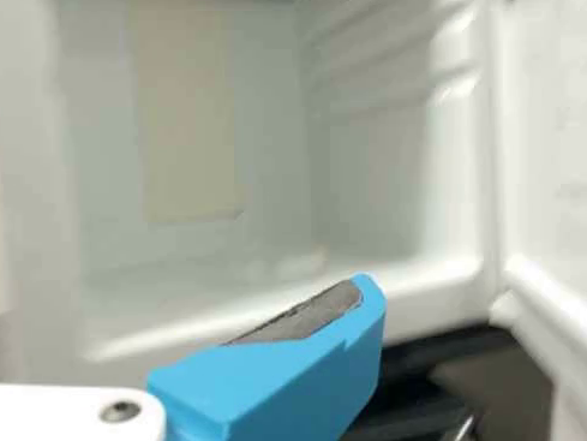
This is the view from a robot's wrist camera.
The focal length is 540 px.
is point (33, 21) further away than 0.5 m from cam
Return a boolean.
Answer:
false
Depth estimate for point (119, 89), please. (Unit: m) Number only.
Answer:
0.519
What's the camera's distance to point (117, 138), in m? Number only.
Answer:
0.522
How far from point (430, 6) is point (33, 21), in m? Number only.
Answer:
0.266
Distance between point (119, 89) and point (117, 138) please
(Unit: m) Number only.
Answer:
0.047
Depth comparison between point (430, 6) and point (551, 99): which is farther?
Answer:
point (430, 6)
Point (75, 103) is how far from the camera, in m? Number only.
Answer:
0.508
